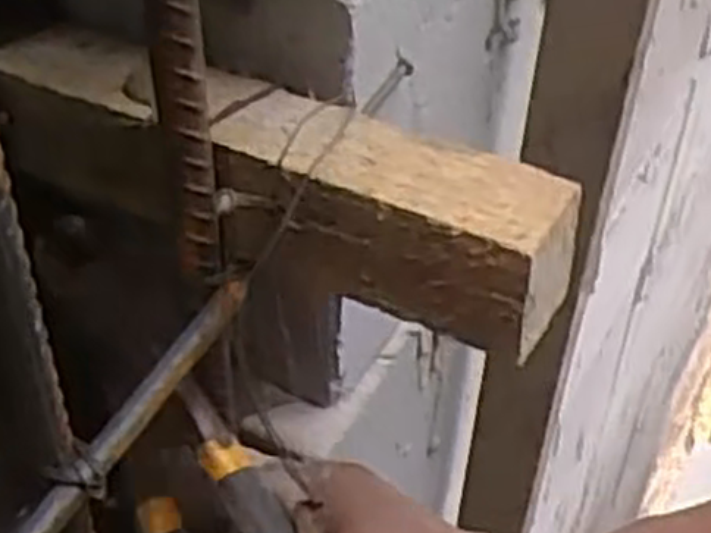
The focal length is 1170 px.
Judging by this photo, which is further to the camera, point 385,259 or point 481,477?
point 481,477

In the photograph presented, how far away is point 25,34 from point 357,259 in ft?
0.41

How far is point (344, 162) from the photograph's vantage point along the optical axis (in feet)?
0.96

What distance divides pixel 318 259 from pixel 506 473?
28.5 centimetres

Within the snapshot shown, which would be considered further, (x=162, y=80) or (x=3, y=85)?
(x=3, y=85)

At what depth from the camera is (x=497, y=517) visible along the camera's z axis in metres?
0.57

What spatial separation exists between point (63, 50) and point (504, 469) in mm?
317

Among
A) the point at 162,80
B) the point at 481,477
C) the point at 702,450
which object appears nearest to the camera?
the point at 162,80

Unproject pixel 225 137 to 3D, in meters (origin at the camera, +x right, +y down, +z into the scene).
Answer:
(-0.034, -0.033, 0.302)

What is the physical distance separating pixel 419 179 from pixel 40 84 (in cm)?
11.6

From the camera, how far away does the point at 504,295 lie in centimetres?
27.8

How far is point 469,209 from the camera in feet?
0.92

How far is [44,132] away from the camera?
340 millimetres

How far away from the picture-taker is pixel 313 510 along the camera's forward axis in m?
0.31

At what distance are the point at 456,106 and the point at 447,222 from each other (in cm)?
13.9

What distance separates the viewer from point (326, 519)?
0.30 metres

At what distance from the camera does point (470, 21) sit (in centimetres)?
38.9

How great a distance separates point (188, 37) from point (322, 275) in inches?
2.98

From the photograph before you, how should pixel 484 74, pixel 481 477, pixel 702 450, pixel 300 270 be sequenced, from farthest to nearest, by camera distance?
pixel 702 450 → pixel 481 477 → pixel 484 74 → pixel 300 270

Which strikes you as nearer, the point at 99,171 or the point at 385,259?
the point at 385,259

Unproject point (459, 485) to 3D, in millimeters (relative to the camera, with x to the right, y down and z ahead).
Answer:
(49, 104, 557)

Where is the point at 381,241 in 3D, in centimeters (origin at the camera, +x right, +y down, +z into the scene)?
(0.6, -0.6, 29.0)

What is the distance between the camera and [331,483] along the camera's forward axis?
1.030 feet
